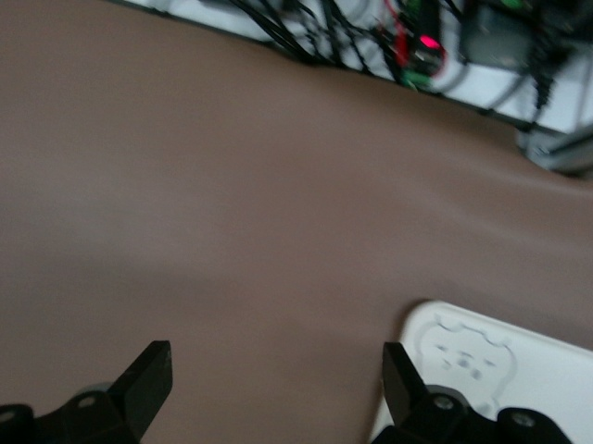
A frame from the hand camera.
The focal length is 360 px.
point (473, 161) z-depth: 377 millimetres
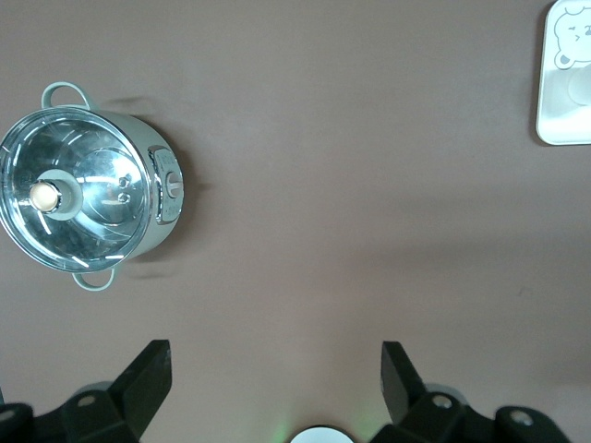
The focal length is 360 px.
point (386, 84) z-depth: 583 millimetres
